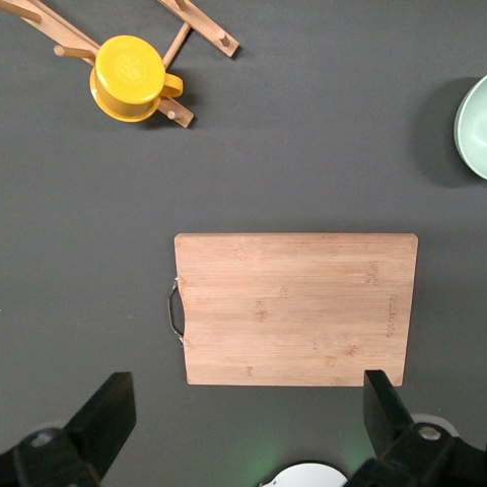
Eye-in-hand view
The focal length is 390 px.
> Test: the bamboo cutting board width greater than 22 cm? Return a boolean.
True
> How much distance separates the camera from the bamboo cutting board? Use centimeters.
56.4 cm
